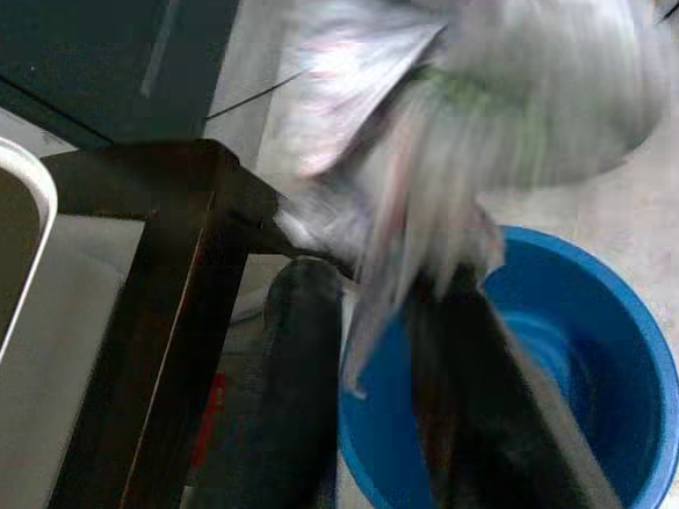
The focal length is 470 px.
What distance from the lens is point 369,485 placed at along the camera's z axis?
15.43 inches

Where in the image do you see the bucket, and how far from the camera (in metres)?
[597,375], 0.508 metres

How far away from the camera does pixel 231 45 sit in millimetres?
979

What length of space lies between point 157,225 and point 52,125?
551 millimetres

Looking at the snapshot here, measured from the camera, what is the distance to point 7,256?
0.209 meters

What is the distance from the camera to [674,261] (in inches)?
21.89

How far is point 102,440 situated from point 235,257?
148mm

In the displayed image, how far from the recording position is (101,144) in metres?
0.794

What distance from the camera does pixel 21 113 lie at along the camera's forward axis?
2.272 feet

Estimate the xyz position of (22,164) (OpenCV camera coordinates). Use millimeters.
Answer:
(-147, -42, 215)

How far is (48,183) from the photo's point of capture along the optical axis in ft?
0.731

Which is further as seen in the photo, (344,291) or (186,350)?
(186,350)

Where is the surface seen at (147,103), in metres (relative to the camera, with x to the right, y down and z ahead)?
(-0.351, -0.276, 0.847)

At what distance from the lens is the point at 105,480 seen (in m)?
0.285

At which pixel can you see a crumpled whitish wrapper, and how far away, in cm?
(453, 97), 7.9 cm

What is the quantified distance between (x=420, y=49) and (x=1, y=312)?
0.710ft

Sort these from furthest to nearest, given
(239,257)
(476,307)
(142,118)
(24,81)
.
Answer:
1. (142,118)
2. (24,81)
3. (239,257)
4. (476,307)

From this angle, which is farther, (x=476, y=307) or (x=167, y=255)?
(x=167, y=255)

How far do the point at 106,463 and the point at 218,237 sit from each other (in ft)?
0.518
